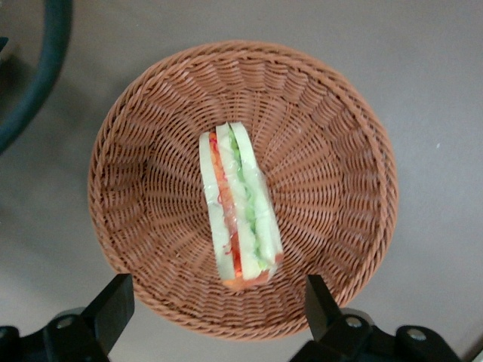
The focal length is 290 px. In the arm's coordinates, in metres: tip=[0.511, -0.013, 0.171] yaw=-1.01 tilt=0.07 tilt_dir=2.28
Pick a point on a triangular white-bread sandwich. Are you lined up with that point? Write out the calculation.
Triangular white-bread sandwich: at (245, 234)
Going straight down, the gripper lands at: (232, 241)
Offset right in the image: about 0.010 m
Offset up in the image: about 0.004 m
Image right, in the arm's axes = (cos(yaw), sin(yaw)) = (cos(-1.01), sin(-1.01)) = (0.532, -0.847)
Image up, in the arm's axes = (-sin(yaw), cos(yaw)) = (0.847, 0.532)
Move = offset right * image right + offset up * image up = 0.010 * (0.532, -0.847) + 0.004 * (0.847, 0.532) = (0.009, -0.006) m
Goal = tip + move = (0.511, -0.013) + (0.009, -0.006) = (0.520, -0.019) m
Distance to move = sqrt(0.009^2 + (-0.006)^2) = 0.011 m
Lined up (within 0.02 m)? 0.011 < 0.02, so yes
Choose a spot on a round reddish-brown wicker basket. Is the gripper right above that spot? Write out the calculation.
Round reddish-brown wicker basket: at (322, 146)
Going straight down, the gripper lands at: (232, 241)
Offset right in the image: about 0.084 m
Offset up in the image: about 0.064 m
Image right, in the arm's axes = (cos(yaw), sin(yaw)) = (cos(-1.01), sin(-1.01)) = (0.532, -0.847)
Image up, in the arm's axes = (-sin(yaw), cos(yaw)) = (0.847, 0.532)
Move = offset right * image right + offset up * image up = 0.084 * (0.532, -0.847) + 0.064 * (0.847, 0.532) = (0.099, -0.037) m
Goal = tip + move = (0.511, -0.013) + (0.099, -0.037) = (0.610, -0.050) m
Distance to move = sqrt(0.099^2 + (-0.037)^2) = 0.106 m
Lined up (within 0.02 m)? 0.106 >= 0.02, so no
